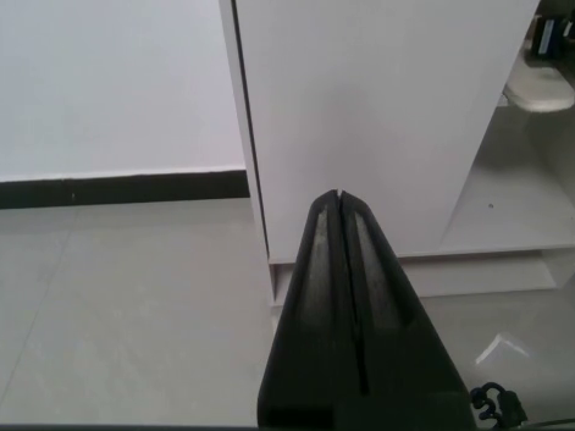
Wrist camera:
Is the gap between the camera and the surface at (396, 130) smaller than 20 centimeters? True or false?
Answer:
False.
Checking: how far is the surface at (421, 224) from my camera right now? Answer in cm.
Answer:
Somewhere near 46.6 centimeters.
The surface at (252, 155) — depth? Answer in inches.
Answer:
Around 14.7 inches.
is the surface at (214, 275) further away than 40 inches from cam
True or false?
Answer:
False.
